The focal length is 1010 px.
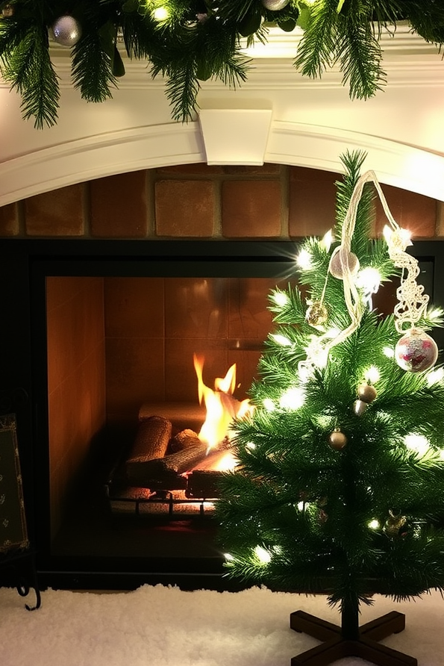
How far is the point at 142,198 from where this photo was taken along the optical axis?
260 cm

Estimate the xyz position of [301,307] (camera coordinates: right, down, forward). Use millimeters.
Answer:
(185, -61, 2382)

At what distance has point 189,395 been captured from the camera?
292 centimetres

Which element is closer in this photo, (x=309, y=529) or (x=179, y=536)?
(x=309, y=529)

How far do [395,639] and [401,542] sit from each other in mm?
325

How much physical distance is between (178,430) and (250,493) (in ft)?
2.14

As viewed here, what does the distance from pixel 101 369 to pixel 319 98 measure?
3.38 ft

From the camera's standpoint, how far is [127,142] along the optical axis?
2.47 m

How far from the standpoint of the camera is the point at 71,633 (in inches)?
97.9

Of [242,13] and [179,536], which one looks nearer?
[242,13]

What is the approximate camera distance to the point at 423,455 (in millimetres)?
2313

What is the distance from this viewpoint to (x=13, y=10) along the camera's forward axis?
2.07 m

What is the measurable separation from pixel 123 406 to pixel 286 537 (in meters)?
0.83

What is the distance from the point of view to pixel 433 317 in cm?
234

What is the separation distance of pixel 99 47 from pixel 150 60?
0.11 meters

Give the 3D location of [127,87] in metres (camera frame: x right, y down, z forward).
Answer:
(-0.22, -0.59, 2.41)

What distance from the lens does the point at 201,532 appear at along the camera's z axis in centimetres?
285

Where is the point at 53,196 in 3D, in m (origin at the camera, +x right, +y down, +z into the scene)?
(-0.44, -0.35, 2.61)

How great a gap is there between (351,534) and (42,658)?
0.79m

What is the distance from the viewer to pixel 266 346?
255cm
